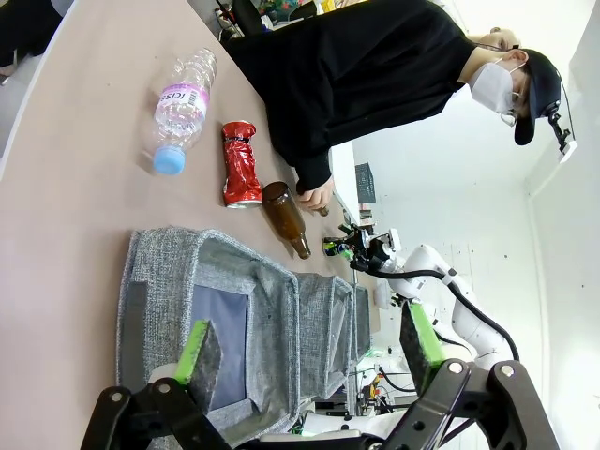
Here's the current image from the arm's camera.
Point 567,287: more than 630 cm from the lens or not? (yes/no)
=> no
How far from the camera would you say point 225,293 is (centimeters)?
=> Somewhere near 44.3 cm.
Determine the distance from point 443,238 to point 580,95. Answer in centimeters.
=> Straight line: 224.9 cm.
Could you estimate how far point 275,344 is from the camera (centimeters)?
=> Maybe 50.5 cm.
